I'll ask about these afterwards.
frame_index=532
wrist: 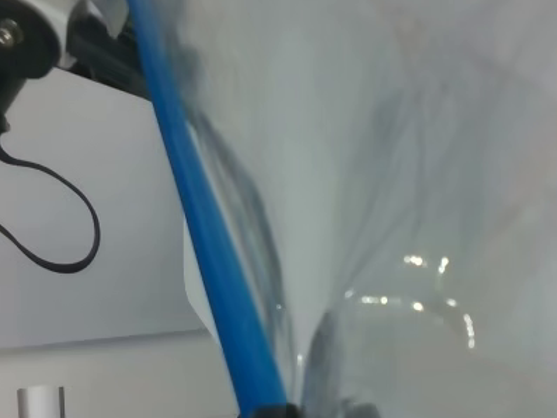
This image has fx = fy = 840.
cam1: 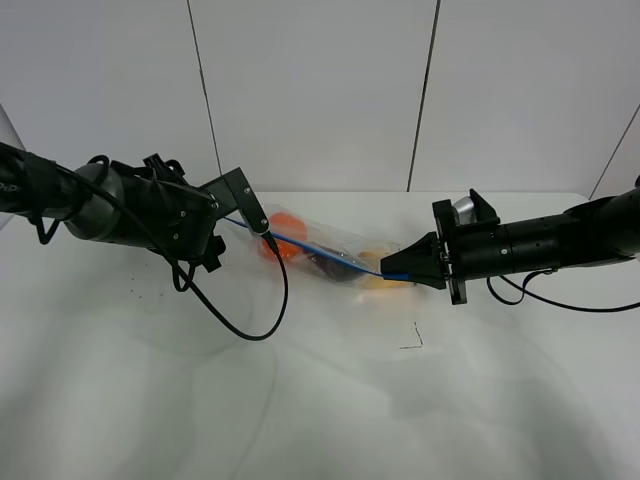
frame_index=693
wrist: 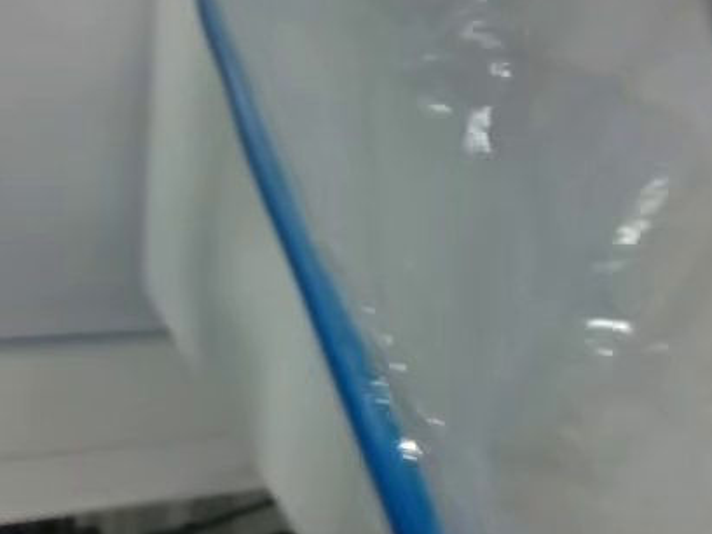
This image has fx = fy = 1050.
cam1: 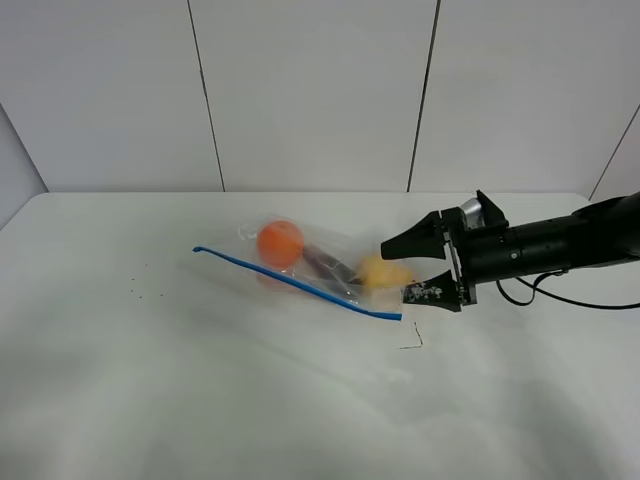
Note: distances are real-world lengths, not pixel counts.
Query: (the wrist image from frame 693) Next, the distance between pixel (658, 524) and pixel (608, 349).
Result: Approx. 5.0 cm
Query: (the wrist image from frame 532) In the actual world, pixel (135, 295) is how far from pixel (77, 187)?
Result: Approx. 16.8 cm
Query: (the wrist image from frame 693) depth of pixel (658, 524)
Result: Approx. 29.9 cm
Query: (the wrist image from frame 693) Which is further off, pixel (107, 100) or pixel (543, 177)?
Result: Pixel (107, 100)
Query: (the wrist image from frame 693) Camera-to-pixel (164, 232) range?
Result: Approx. 84.5 cm
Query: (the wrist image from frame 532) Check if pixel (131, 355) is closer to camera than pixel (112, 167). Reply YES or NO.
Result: NO
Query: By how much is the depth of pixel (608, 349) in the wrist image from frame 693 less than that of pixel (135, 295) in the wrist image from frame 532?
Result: 65.7 cm
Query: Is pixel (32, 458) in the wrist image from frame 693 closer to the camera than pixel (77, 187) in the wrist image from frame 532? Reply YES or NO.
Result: NO
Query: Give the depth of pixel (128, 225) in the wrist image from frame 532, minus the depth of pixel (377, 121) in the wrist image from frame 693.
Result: 45.8 cm
